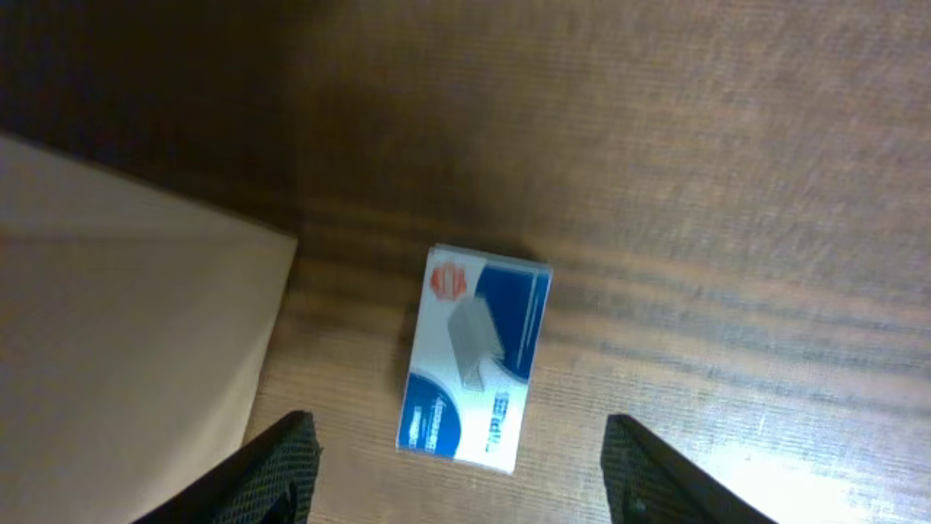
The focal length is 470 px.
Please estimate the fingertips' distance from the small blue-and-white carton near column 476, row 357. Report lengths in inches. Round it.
1 in, roughly.
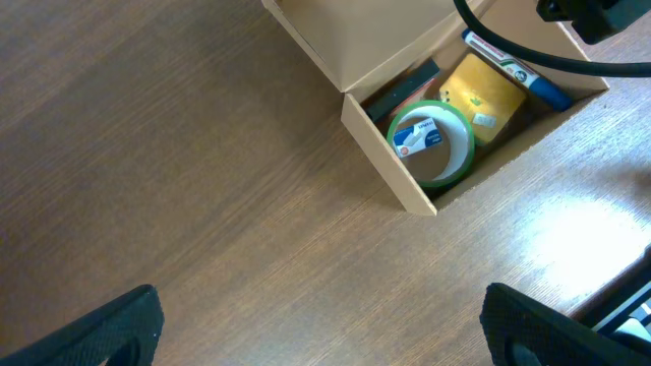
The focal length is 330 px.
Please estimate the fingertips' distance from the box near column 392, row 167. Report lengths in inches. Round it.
9 in, roughly.
